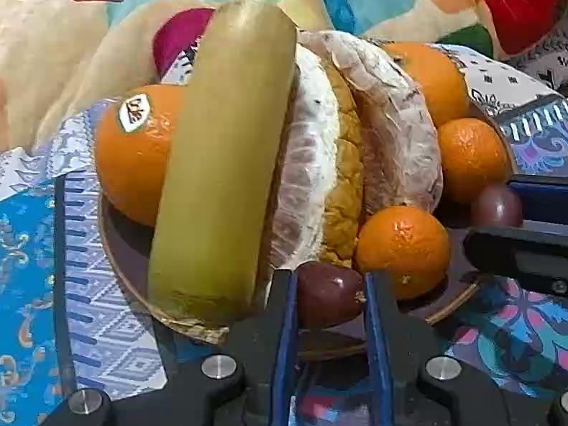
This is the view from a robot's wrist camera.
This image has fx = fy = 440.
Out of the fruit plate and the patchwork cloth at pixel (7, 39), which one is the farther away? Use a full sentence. Of the fruit plate and the patchwork cloth at pixel (7, 39), the more remote from the camera is the patchwork cloth.
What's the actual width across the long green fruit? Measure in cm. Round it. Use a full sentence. Side to side, the width of the long green fruit is about 3 cm.
